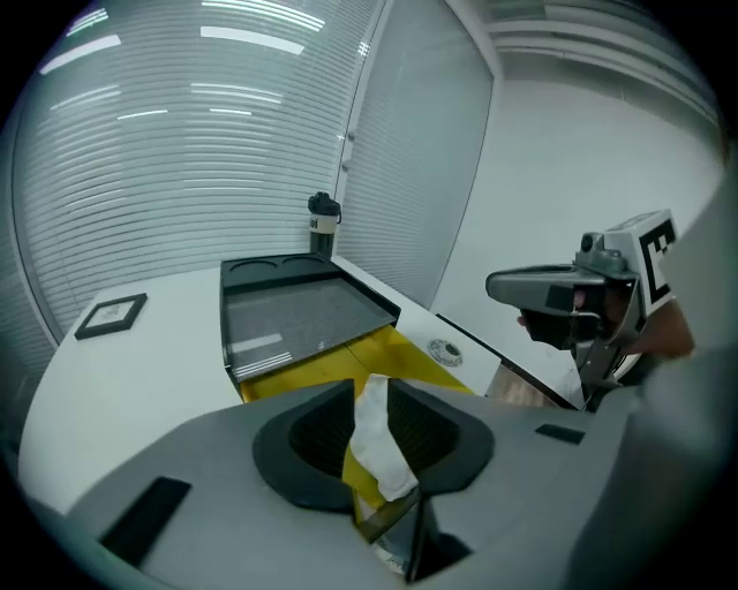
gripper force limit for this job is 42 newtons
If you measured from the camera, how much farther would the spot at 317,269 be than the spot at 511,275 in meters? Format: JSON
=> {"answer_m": 0.170}
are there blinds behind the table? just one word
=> yes
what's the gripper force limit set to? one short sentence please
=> the gripper force limit is 42 newtons.
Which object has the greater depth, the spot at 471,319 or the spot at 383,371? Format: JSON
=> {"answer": "spot at 471,319"}
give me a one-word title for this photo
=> workspace
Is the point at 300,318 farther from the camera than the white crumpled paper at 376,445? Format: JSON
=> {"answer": true}
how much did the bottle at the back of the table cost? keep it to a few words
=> can't tell from the photo
